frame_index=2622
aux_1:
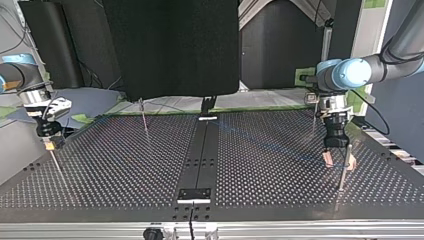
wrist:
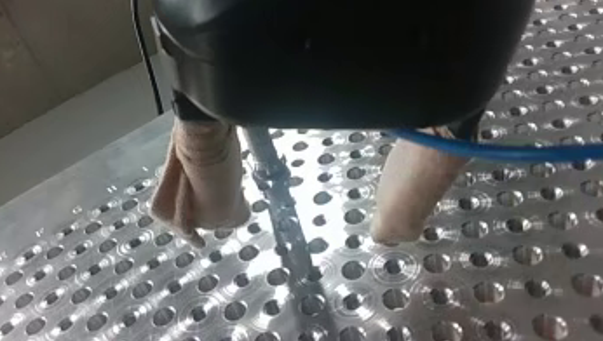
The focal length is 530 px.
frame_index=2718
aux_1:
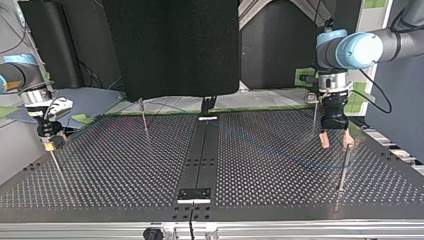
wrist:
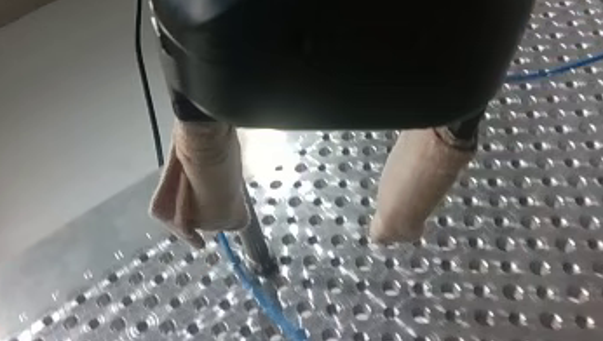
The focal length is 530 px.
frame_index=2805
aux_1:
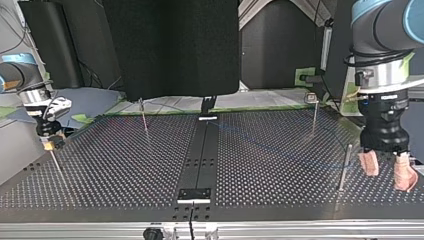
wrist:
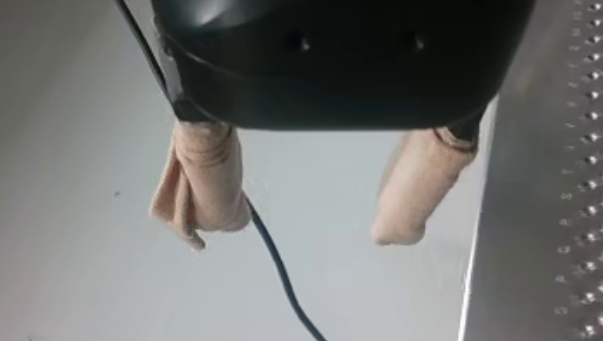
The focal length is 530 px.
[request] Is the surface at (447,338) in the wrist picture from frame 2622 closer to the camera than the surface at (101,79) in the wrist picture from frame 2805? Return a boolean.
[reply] true
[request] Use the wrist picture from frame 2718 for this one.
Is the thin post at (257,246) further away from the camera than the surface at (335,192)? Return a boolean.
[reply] false
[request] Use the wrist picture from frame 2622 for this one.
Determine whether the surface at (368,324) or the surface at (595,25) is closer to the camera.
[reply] surface at (368,324)
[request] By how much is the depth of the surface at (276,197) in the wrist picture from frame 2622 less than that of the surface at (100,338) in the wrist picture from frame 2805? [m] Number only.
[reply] 0.884
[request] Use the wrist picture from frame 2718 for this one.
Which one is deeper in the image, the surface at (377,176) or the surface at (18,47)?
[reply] surface at (18,47)
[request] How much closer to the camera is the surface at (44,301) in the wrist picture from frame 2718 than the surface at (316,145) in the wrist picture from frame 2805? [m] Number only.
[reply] 0.980
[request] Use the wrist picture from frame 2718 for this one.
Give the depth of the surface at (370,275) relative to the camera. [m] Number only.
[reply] 0.274
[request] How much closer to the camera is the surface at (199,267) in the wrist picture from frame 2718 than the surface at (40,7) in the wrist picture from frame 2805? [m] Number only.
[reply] 1.769
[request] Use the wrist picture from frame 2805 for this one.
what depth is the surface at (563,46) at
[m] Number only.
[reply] 0.428
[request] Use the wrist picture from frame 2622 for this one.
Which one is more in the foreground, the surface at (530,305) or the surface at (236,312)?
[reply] surface at (530,305)
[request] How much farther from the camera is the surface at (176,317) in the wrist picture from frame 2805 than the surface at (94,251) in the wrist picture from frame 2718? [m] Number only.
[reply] 0.802
